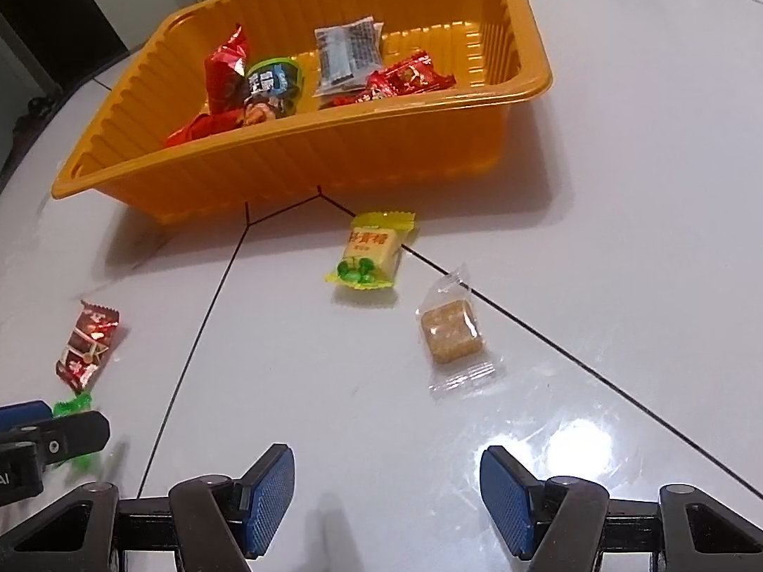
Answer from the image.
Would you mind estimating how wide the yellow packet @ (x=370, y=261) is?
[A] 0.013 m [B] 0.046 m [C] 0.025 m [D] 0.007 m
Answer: C
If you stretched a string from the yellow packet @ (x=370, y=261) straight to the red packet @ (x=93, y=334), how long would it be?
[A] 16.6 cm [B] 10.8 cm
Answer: A
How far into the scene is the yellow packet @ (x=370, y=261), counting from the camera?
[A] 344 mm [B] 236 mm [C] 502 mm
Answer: B
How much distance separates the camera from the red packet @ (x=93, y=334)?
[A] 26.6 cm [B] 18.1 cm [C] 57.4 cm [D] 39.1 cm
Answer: A
